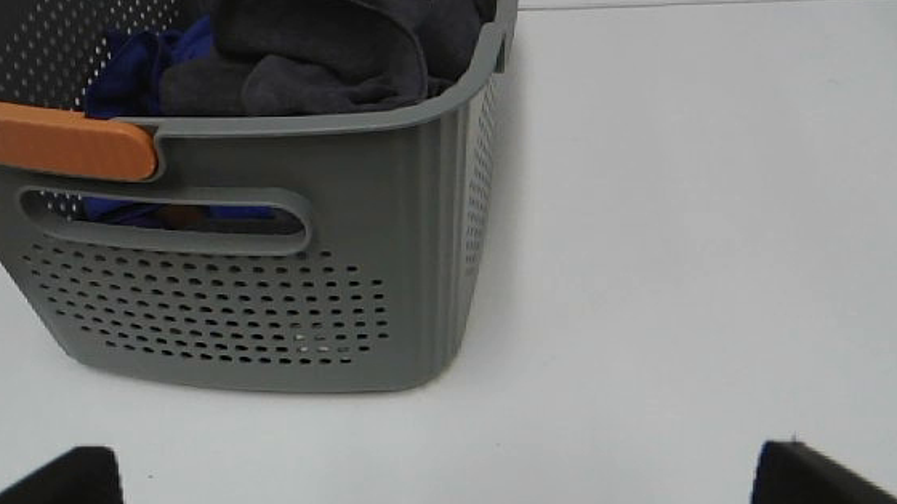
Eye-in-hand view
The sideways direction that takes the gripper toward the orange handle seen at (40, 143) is left.
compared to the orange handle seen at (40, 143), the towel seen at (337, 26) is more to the right in this shot.
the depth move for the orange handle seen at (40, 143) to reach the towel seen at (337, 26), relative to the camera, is farther
